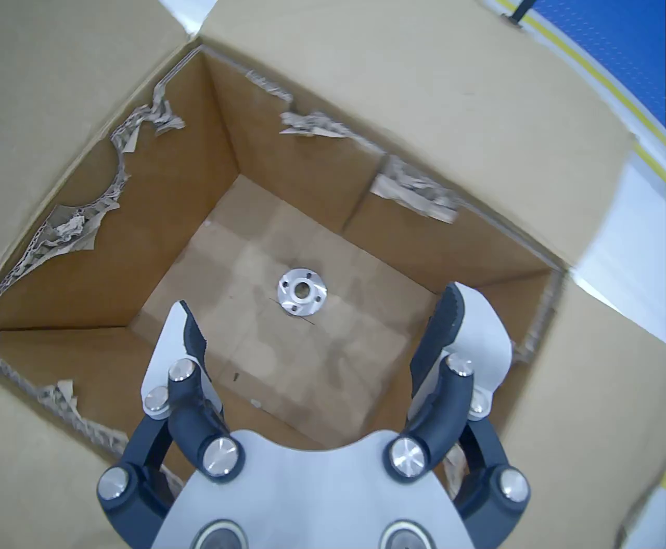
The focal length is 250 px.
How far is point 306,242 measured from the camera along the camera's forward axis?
1.029 feet

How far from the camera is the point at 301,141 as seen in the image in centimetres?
19.7

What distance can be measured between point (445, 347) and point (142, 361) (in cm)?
25.8

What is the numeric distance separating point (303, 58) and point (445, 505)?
0.748 feet

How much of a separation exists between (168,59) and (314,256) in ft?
0.719

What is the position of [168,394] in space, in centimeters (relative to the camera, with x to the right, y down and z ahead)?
(-4.7, 3.6, 7.9)

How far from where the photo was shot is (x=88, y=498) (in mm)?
117

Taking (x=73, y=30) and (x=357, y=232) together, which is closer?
(x=73, y=30)

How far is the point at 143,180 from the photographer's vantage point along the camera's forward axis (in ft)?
0.616

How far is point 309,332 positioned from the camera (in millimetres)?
297

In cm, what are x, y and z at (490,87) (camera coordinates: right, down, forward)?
(12.4, -13.8, 16.3)

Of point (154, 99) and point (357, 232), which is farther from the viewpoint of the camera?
point (357, 232)

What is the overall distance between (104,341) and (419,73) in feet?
1.097

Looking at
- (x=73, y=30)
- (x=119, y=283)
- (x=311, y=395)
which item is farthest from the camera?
(x=311, y=395)

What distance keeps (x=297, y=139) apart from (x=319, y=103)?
0.040 meters

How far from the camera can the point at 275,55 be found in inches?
6.14

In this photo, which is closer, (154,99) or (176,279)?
(154,99)

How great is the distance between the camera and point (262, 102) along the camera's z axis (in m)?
0.179

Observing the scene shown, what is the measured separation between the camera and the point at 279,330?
295 mm

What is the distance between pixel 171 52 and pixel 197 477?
226 millimetres

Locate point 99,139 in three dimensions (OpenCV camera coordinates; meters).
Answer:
(-0.131, -0.085, 0.142)

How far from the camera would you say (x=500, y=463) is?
6.8cm

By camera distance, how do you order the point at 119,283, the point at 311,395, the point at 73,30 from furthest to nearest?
the point at 311,395, the point at 119,283, the point at 73,30
